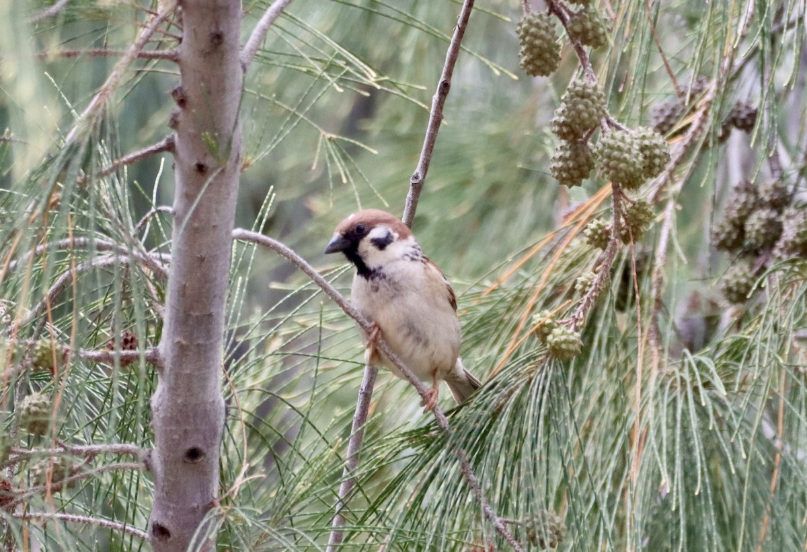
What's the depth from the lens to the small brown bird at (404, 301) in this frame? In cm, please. Roughly 70.8 centimetres.
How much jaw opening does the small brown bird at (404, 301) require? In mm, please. My estimate is 53 millimetres.
